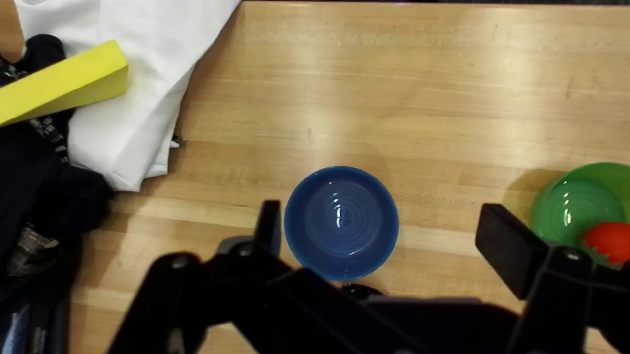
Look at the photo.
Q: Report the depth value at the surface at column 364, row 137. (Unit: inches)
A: 17.2 in
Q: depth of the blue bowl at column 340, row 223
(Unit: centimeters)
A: 42.1 cm
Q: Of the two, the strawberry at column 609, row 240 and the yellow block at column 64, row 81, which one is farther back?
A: The yellow block
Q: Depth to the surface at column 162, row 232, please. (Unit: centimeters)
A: 48.4 cm
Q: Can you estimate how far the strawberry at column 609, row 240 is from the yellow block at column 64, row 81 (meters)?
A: 0.606 m
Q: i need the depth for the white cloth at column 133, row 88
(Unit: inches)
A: 18.0 in
